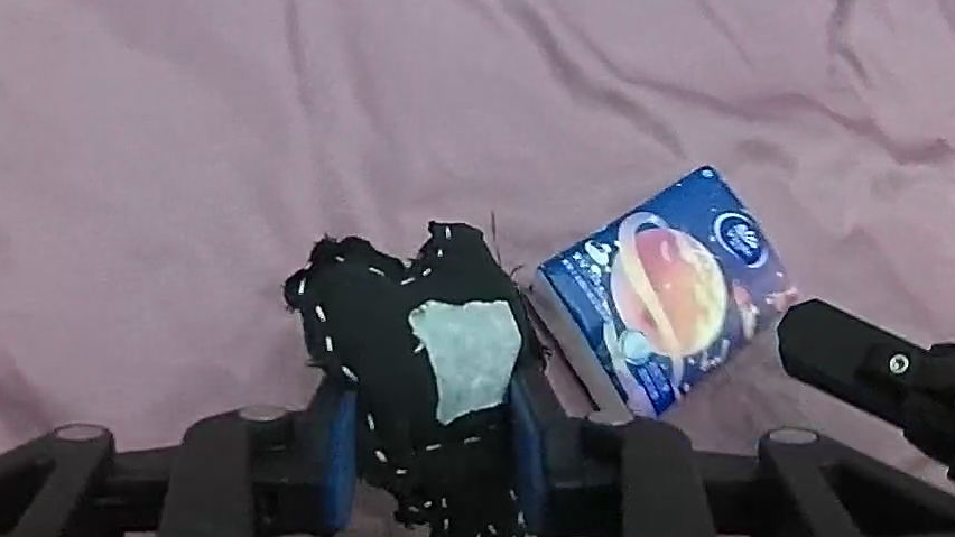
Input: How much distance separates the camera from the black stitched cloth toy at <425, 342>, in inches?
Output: The camera is 5.4 in from the black stitched cloth toy at <425, 342>.
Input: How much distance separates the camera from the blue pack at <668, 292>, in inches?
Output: The camera is 8.9 in from the blue pack at <668, 292>.
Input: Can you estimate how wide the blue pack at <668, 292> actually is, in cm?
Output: About 5.1 cm, judging by the image.
